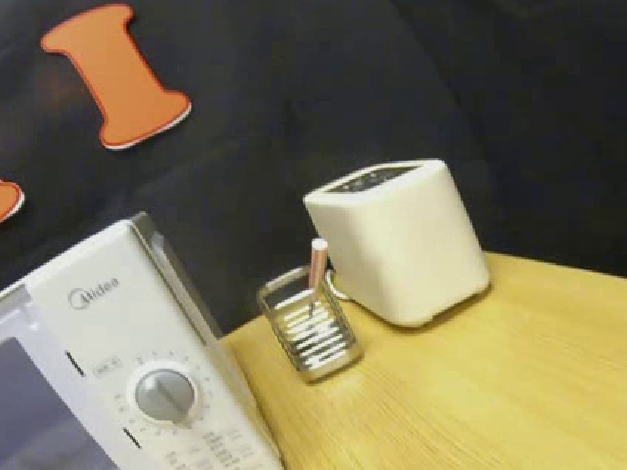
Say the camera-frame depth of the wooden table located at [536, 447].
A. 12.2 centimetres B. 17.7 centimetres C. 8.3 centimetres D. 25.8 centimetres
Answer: D. 25.8 centimetres
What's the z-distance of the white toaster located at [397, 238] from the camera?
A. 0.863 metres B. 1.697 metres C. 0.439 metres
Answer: C. 0.439 metres
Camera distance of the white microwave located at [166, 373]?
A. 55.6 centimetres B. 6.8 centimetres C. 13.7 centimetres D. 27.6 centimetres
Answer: D. 27.6 centimetres
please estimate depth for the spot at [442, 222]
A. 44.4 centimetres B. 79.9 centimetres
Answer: A. 44.4 centimetres
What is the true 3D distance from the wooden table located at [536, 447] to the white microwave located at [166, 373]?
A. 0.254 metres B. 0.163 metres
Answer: A. 0.254 metres
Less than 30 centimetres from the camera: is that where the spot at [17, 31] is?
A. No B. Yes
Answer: A. No
